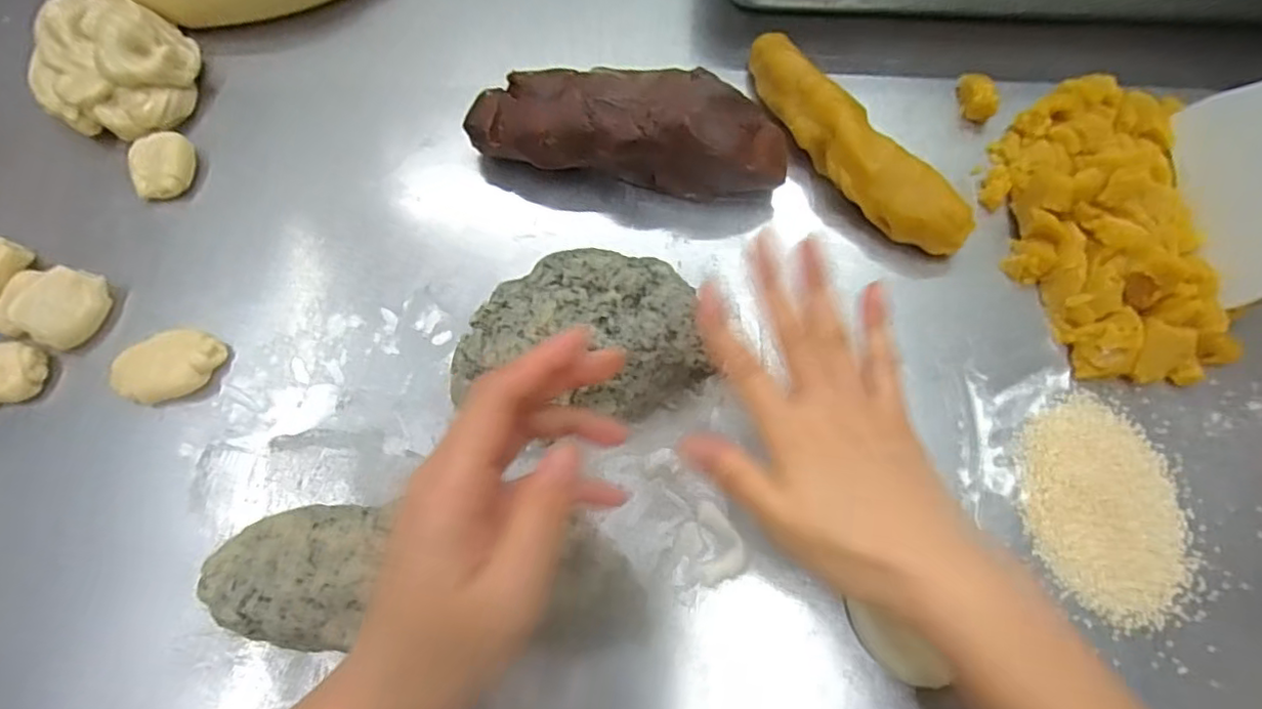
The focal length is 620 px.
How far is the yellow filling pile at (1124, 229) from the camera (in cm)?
36.6
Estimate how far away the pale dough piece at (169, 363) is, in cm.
35.3
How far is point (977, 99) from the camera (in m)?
0.40
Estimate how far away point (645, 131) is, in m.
0.36
